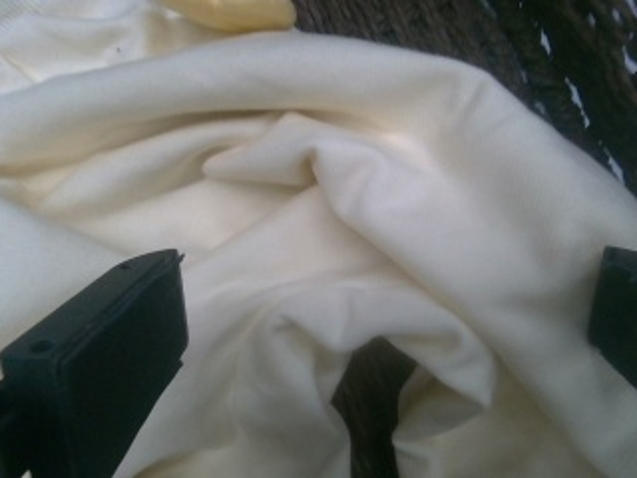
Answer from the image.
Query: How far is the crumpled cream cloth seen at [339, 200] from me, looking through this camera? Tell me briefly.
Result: The z-distance from the camera to the crumpled cream cloth seen at [339, 200] is 9.8 cm.
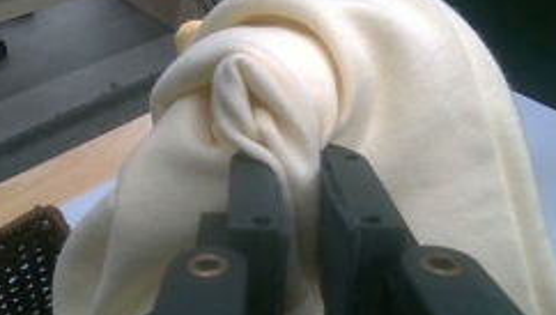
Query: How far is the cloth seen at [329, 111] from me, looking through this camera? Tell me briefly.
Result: The z-distance from the camera to the cloth seen at [329, 111] is 10.9 cm.
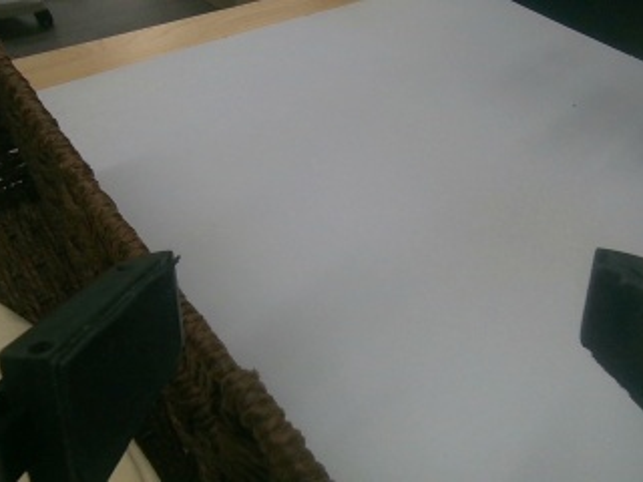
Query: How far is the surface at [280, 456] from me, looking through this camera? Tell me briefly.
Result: The z-distance from the camera to the surface at [280, 456] is 9.7 cm.
